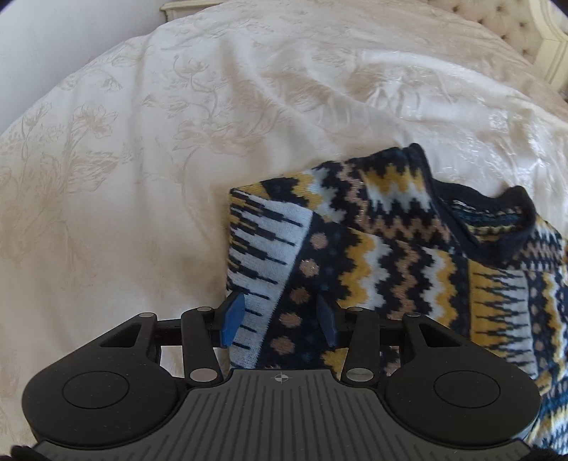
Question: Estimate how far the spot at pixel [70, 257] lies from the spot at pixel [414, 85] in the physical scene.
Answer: 46.8 centimetres.

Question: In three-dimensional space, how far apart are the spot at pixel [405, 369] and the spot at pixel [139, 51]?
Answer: 51.1 centimetres.

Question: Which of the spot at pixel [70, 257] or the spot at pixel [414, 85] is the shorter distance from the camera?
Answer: The spot at pixel [70, 257].

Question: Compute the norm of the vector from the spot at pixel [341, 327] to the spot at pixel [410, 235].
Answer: 12.7 centimetres.

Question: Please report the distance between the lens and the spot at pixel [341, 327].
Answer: 9.5 centimetres.

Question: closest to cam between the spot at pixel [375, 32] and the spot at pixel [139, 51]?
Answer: The spot at pixel [139, 51].

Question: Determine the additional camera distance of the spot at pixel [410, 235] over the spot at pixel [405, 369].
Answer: 13.0 centimetres.

